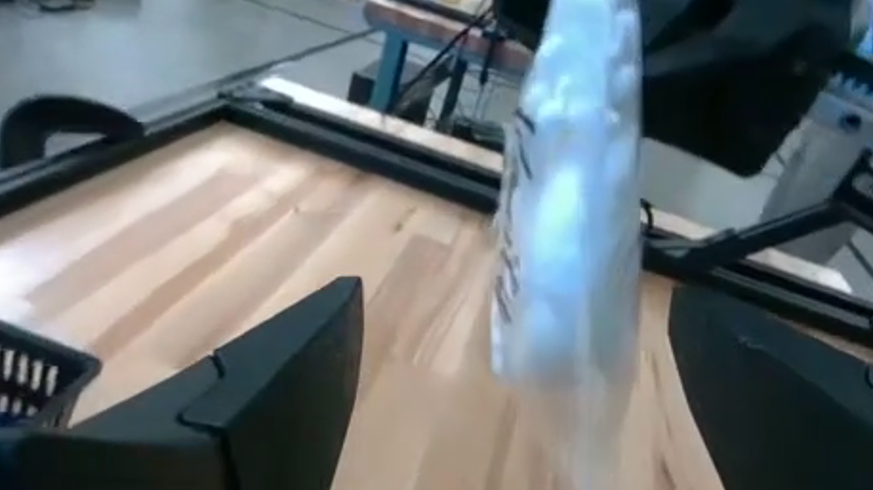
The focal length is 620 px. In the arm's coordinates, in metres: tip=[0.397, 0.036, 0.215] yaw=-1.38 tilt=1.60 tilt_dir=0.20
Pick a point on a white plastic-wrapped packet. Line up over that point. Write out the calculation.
White plastic-wrapped packet: at (565, 304)
Spot straight below the gripper: (518, 319)
Error right in the picture ≈ 0.007 m
Error up in the picture ≈ -0.002 m
Picture right, in the arm's axes = (cos(yaw), sin(yaw)) = (cos(-1.38), sin(-1.38)) = (0.190, -0.982)
Picture up, in the arm's axes = (-sin(yaw), cos(yaw)) = (0.982, 0.190)
Move = error right × picture right + error up × picture up = 0.007 × (0.190, -0.982) + (-0.002) × (0.982, 0.190) = (-0.001, -0.007) m
New position = tip + move = (0.397, 0.036) + (-0.001, -0.007) = (0.396, 0.029) m
Length of the move = √((-0.001)² + (-0.007)²) = 0.007 m
Lined up already (within 0.02 m)? 0.007 < 0.02, so yes
